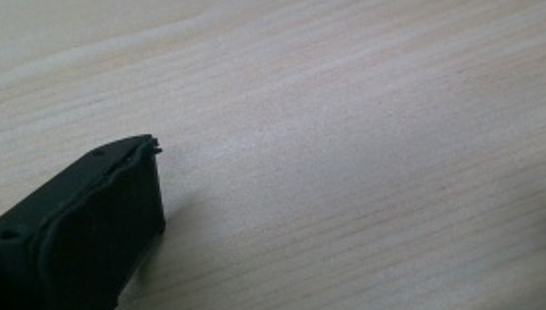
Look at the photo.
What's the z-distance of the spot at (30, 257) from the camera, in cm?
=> About 6.0 cm.
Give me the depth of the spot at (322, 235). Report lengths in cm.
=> About 9.8 cm.
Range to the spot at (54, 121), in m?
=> About 0.118 m.
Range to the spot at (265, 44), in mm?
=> About 120 mm.
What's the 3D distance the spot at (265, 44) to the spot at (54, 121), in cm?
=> About 5.8 cm.
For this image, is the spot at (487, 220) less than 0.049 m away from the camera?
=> No.
